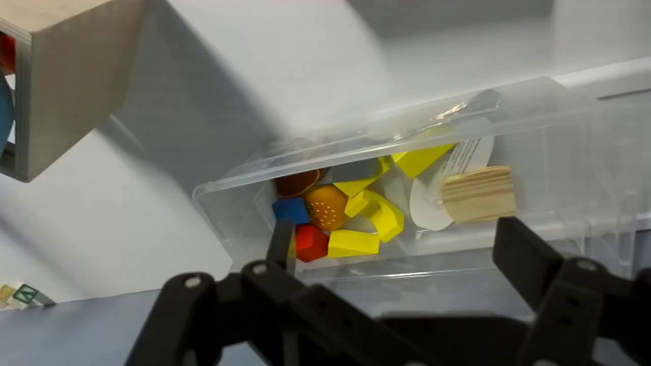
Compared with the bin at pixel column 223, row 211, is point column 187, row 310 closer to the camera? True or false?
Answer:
true
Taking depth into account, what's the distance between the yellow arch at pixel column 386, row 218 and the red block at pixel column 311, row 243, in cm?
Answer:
8.6 centimetres
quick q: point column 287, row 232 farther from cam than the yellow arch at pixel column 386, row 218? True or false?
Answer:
false
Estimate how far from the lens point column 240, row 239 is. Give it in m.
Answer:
0.378 metres
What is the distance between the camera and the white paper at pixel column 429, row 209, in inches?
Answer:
16.4 inches
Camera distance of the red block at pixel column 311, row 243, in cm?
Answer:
40.8 centimetres
